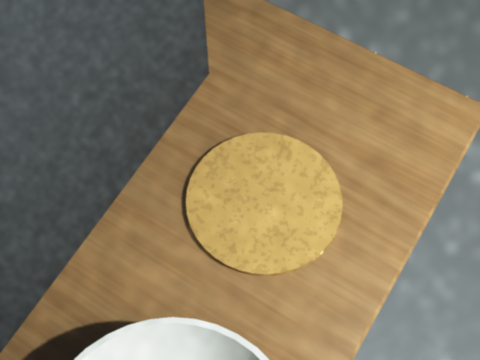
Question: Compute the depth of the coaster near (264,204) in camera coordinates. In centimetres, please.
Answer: 40 cm.

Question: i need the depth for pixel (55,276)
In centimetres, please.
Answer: 38 cm.

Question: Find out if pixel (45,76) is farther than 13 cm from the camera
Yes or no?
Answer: Yes.

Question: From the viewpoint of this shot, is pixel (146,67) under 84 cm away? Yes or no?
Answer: Yes.

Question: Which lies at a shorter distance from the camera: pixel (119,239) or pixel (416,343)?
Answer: Pixel (119,239).

